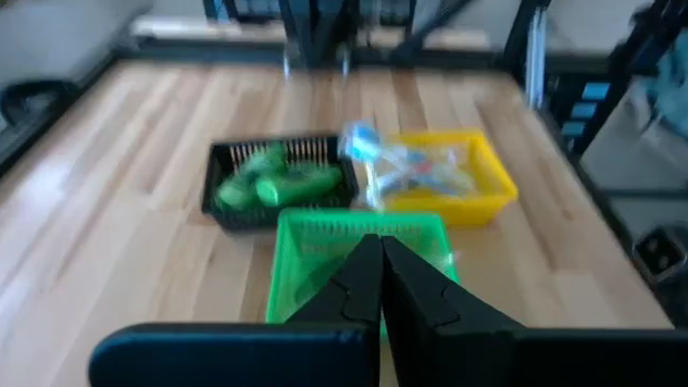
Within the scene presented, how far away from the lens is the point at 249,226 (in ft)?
1.217

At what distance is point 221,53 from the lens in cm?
65.3

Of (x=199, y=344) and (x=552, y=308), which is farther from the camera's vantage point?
(x=552, y=308)

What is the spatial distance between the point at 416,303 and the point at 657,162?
230.0 cm

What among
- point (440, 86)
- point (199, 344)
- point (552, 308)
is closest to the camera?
point (199, 344)

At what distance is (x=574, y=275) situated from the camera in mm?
362

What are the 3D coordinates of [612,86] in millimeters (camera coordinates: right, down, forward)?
(509, -203, 659)

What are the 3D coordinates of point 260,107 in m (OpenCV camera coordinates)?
(-0.133, -0.137, 0.560)

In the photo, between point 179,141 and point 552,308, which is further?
point 179,141

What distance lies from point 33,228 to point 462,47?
2.407 ft

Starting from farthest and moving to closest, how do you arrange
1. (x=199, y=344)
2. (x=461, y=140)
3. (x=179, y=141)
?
1. (x=179, y=141)
2. (x=461, y=140)
3. (x=199, y=344)

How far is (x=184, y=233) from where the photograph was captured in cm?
38.4

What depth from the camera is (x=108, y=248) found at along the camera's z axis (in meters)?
0.367

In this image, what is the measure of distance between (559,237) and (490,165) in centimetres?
11.3

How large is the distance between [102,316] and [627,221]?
570 mm

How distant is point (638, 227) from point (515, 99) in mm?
292

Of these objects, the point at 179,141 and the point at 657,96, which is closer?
the point at 179,141

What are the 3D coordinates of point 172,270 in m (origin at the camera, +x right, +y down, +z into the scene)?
(-0.172, 0.077, 0.352)

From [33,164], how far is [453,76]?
0.660 m

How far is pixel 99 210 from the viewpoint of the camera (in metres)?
0.402

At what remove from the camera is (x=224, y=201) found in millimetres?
352

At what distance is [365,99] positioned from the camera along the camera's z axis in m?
0.587

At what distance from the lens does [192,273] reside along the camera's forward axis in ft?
1.150
